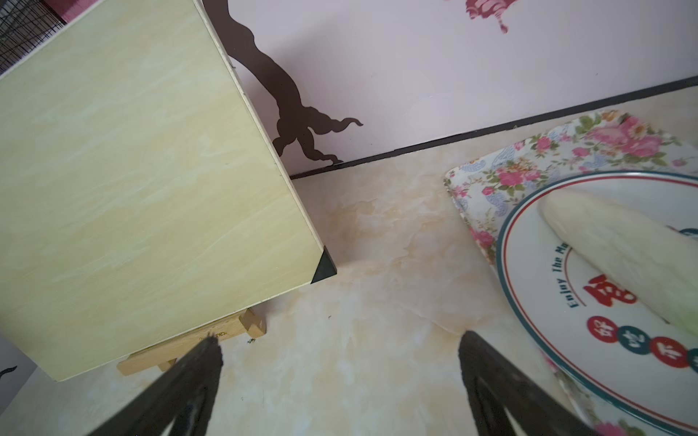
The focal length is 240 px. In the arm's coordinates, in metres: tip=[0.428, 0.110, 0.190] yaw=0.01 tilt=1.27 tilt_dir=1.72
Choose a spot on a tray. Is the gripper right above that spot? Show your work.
Tray: at (491, 177)
Where the gripper would land: (425, 416)
Error right in the image ≈ 0.141 m
Error up in the image ≈ 0.229 m
Image right, in the arm's axes = (cos(yaw), sin(yaw)) = (cos(0.01), sin(0.01)) = (1.000, 0.010)
Image up, in the arm's axes = (-sin(yaw), cos(yaw)) = (-0.010, 1.000)
Move = error right * image right + error up * image up = 0.141 * (1.000, 0.010) + 0.229 * (-0.010, 1.000) = (0.139, 0.230) m
New position = tip + move = (0.428, 0.110) + (0.139, 0.230) = (0.567, 0.340) m
Distance to move = sqrt(0.139^2 + 0.230^2) = 0.269 m
Lined up (within 0.02 m)? 0.269 >= 0.02, so no
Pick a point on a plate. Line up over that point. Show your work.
Plate: at (605, 188)
Where the gripper would land: (425, 416)
Error right in the image ≈ 0.212 m
Error up in the image ≈ 0.151 m
Image right, in the arm's axes = (cos(yaw), sin(yaw)) = (cos(0.01), sin(0.01)) = (1.000, 0.010)
Image up, in the arm's axes = (-sin(yaw), cos(yaw)) = (-0.010, 1.000)
Move = error right * image right + error up * image up = 0.212 * (1.000, 0.010) + 0.151 * (-0.010, 1.000) = (0.210, 0.153) m
New position = tip + move = (0.428, 0.110) + (0.210, 0.153) = (0.638, 0.263) m
Distance to move = sqrt(0.210^2 + 0.153^2) = 0.260 m
Lined up to begin with (within 0.02 m)? 0.260 >= 0.02, so no
